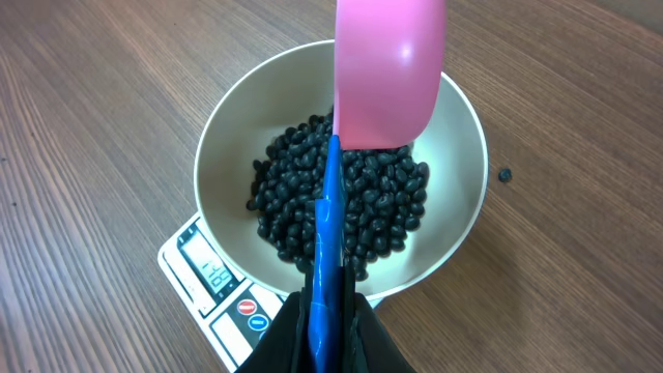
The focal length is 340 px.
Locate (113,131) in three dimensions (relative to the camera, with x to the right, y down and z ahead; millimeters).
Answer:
(-227, -58, 353)

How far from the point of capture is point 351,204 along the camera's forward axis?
227 millimetres

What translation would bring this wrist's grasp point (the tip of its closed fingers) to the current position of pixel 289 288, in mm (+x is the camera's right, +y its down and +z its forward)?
(-21, 22, 90)

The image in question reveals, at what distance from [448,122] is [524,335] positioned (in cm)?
16.1

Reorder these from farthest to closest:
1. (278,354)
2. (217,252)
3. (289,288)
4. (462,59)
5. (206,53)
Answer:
(206,53)
(462,59)
(217,252)
(289,288)
(278,354)

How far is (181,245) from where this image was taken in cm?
27.5

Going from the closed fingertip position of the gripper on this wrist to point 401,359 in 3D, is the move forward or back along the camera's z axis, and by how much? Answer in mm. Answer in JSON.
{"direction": "back", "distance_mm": 34}

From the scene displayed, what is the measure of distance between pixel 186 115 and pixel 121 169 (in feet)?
0.274

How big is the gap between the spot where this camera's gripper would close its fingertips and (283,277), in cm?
11.5

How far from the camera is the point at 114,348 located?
26.9cm

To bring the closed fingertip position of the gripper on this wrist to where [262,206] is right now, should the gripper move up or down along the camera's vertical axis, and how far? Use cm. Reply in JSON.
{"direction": "up", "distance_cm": 2.0}

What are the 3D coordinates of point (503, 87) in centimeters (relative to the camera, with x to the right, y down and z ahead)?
(16.5, -9.2, 31.3)

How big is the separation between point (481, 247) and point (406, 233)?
0.241ft

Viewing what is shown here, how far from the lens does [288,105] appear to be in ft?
0.835

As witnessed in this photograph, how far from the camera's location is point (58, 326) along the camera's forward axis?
28.1cm

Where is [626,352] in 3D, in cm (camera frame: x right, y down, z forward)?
(20.1, 11.2, 22.4)

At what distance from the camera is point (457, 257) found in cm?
26.1

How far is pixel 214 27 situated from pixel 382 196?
0.305 meters

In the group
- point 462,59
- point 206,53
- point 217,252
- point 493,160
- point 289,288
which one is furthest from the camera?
point 206,53

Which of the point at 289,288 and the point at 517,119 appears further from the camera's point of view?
the point at 517,119

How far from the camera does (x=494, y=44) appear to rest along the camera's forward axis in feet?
1.091

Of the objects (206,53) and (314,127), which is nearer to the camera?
(314,127)

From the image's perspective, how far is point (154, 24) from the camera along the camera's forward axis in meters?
0.408

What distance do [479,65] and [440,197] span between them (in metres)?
0.174

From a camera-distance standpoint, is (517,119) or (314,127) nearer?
(314,127)

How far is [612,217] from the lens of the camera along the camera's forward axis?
25.7 centimetres

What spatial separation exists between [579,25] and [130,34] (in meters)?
0.497
